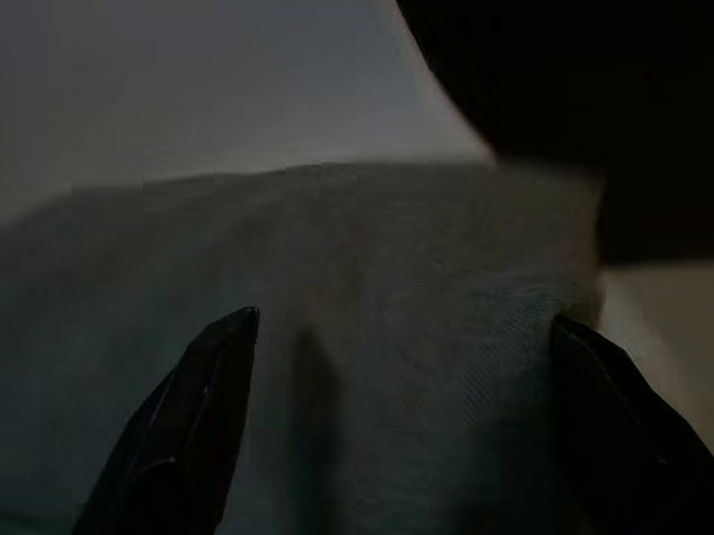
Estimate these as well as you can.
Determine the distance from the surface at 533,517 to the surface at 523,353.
3.3 cm
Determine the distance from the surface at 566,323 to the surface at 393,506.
5.5 cm
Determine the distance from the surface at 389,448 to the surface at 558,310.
5.0 cm
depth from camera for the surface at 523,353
9.8 cm
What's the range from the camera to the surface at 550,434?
9.3 cm
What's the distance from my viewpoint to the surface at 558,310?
10.0 cm
